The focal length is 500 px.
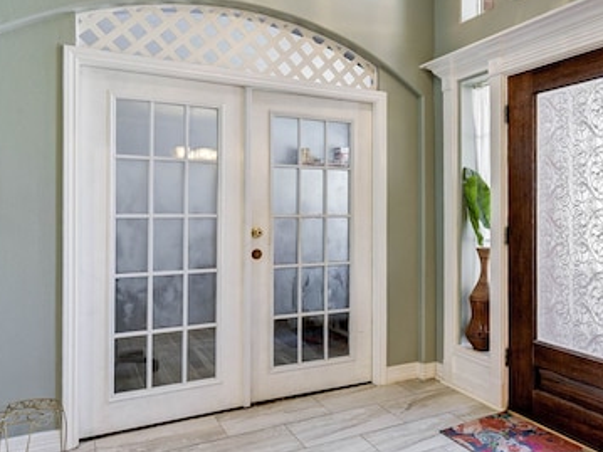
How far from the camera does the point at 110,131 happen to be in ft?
9.75

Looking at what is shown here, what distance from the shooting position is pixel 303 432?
296cm

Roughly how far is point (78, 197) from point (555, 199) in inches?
107

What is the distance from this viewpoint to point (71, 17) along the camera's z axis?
112 inches

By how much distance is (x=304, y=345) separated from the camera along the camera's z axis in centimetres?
354

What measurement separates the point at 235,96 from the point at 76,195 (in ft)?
3.67

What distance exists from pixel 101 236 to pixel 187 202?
0.52 m

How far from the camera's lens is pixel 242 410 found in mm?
3301

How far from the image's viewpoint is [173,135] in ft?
10.3

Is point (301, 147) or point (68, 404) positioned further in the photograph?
point (301, 147)

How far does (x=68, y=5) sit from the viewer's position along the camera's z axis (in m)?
2.76

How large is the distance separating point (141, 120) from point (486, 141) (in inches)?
92.8

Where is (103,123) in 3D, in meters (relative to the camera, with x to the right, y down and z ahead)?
(-1.13, -0.60, 2.96)

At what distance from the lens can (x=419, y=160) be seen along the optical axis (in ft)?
12.2

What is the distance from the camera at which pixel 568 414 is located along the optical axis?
2.72 meters

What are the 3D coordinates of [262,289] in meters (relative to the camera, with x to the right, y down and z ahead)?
(-0.25, 0.42, 3.39)

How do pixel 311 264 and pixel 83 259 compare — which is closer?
pixel 83 259

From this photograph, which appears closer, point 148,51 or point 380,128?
point 148,51

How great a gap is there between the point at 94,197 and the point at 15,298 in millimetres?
653

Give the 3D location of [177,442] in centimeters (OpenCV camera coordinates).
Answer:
(-68, 120, 290)

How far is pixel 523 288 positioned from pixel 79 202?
2.66 meters
